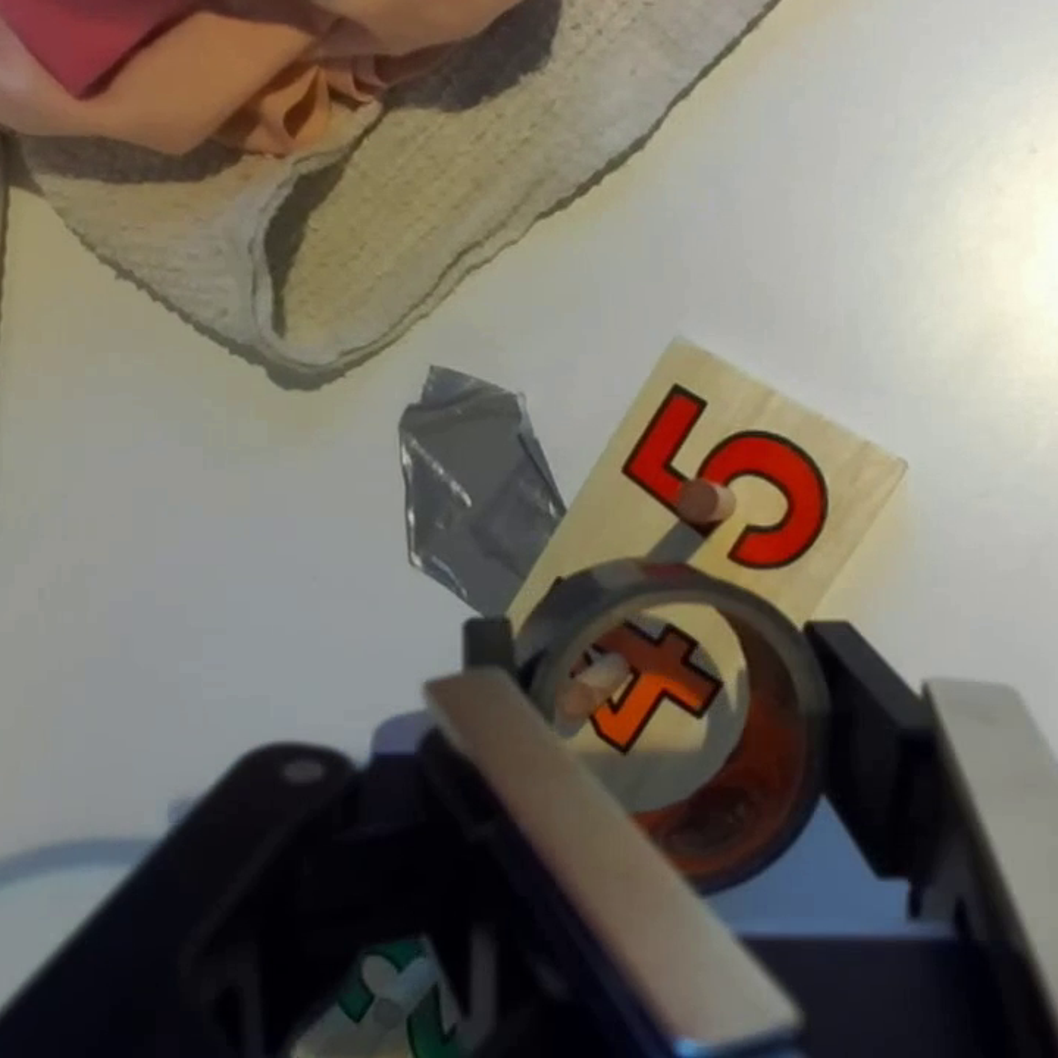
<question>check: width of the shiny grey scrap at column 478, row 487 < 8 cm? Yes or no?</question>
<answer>yes</answer>
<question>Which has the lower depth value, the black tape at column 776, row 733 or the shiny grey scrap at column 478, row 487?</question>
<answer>the black tape</answer>
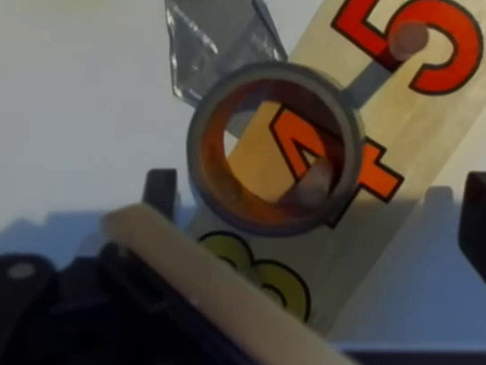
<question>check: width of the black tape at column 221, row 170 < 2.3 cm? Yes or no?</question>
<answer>no</answer>
